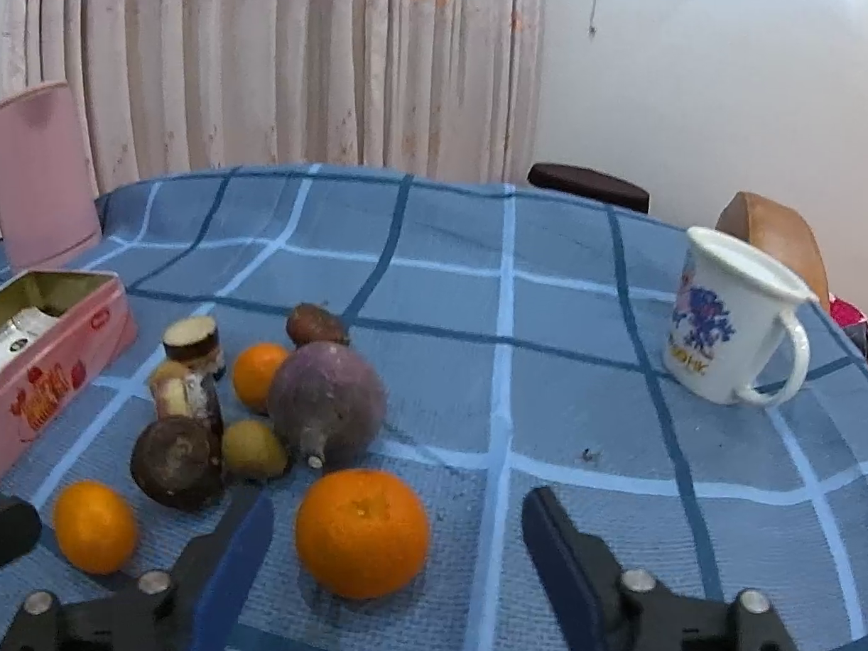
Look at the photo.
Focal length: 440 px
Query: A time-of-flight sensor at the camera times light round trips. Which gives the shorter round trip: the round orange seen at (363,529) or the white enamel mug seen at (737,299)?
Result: the round orange
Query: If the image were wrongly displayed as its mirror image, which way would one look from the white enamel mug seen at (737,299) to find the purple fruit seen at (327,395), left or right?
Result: right
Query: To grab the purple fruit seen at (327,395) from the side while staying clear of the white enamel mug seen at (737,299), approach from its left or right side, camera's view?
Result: left
